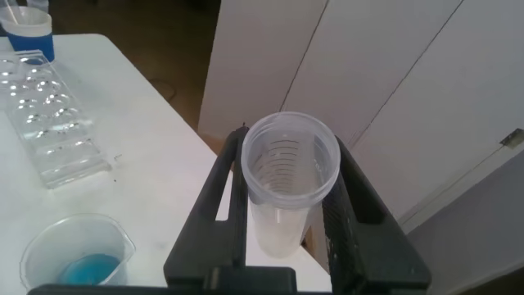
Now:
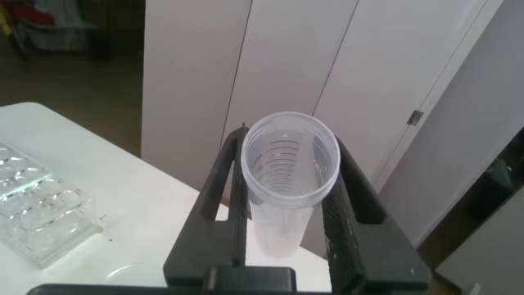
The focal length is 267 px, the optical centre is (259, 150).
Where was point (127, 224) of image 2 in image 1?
[136, 169]
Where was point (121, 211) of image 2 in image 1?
[135, 156]
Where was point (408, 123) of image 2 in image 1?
[503, 143]
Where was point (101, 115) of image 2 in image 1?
[181, 61]
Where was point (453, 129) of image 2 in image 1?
out of view
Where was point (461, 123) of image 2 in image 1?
out of view
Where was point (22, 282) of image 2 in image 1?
[30, 195]
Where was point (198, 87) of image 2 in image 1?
[267, 49]
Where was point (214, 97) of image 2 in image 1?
[281, 62]
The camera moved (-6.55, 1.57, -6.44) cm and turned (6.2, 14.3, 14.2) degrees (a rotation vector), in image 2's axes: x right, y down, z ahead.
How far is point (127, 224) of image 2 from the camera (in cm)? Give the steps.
In image 1: (136, 169)
Lens distortion: small
Without the rotation = (136, 169) rotated by (-6.2, -14.3, -14.2) degrees = (54, 249)
Parallax in x = 54 - 127 = -73 px
Pixels from centre = 54 - 259 = -205 px
Depth = (focal length * move right - pixels from centre * move ahead) / parallax = (267 * (-6.55) - (-205) * (-6.44)) / (-73) = (-1748.85 - 1320.2) / (-73) = -3069.05 / (-73) = 42.0 cm
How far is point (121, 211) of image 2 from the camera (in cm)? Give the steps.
In image 1: (135, 156)
Lens distortion: small
Without the rotation = (135, 156) rotated by (-6.2, -14.3, -14.2) degrees = (49, 234)
Parallax in x = 49 - 121 = -72 px
Pixels from centre = 49 - 259 = -210 px
Depth = (focal length * move right - pixels from centre * move ahead) / parallax = (267 * (-6.55) - (-210) * (-6.44)) / (-72) = (-1748.85 - 1352.4) / (-72) = -3101.25 / (-72) = 43.1 cm
